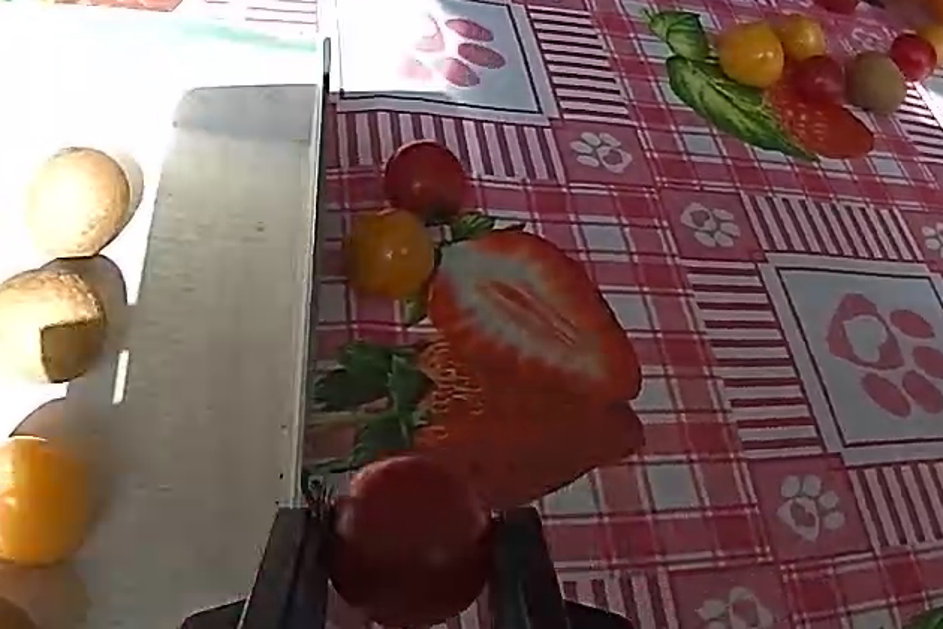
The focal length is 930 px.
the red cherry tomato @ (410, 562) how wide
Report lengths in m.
0.019 m.
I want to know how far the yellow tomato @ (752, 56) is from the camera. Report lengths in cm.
30.8 cm.
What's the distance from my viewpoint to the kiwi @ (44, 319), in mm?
180 mm.
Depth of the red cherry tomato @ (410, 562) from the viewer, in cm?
11.3 cm.
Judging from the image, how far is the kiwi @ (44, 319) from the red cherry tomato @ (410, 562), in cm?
10.4 cm.
